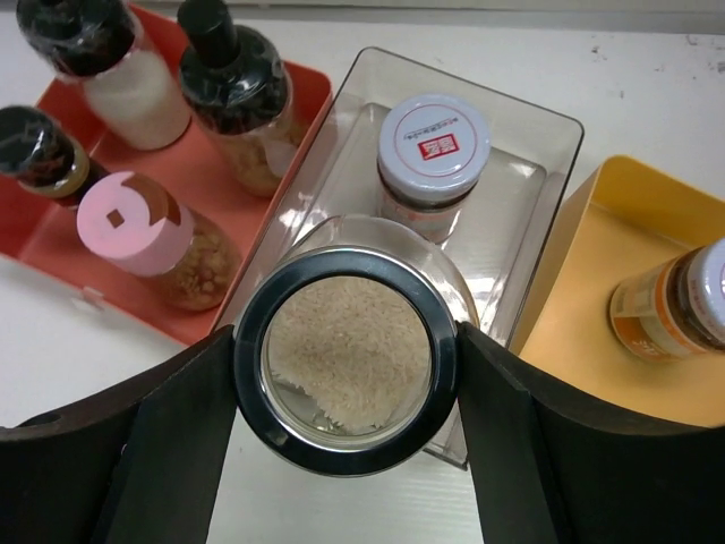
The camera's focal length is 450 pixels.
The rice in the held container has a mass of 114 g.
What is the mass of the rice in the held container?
114 g

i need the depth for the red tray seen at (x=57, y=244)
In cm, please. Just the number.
33.0

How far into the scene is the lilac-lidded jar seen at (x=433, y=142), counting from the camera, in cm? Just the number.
24.1

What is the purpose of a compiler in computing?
A compiler translates source code written in a programming language into another form, such as machine code, that a computer can execute.

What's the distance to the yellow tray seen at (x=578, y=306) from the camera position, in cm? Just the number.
31.2

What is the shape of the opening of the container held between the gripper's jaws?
The opening of the container is circular.

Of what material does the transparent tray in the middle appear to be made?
Clear plastic

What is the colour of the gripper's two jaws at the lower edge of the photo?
The gripper's jaws are black.

